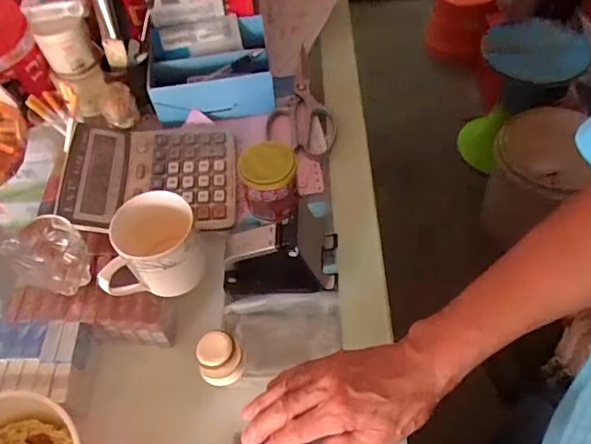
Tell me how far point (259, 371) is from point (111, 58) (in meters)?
0.447

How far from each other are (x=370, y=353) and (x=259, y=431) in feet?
0.386

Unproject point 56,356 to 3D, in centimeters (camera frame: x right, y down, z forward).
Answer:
(-33.0, 18.6, 70.9)

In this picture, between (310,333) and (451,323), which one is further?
(310,333)

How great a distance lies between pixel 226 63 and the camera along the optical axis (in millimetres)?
664

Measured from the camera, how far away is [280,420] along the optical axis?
44.0cm

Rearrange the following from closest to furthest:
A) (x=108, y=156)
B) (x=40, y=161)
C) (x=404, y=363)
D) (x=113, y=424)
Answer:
(x=404, y=363) → (x=108, y=156) → (x=113, y=424) → (x=40, y=161)

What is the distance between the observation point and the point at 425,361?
1.398 feet

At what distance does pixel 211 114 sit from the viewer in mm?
674

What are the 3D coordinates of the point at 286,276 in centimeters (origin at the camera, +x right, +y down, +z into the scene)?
(-0.9, 5.6, 53.3)

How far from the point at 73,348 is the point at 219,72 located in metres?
0.428

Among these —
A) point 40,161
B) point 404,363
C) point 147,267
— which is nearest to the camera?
point 404,363

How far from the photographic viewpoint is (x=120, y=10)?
2.013 feet

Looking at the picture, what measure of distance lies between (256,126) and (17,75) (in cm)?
30.5

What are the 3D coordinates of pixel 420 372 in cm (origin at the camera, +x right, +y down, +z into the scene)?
(10.3, 12.4, 42.3)

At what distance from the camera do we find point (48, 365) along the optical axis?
2.307 feet

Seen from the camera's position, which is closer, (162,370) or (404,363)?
(404,363)

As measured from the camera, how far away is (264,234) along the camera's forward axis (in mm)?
524

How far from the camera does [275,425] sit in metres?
0.441

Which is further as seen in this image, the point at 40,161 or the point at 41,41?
the point at 40,161

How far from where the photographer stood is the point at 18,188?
3.914ft

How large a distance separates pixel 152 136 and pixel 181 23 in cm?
15.8

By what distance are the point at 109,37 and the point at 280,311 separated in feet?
1.431
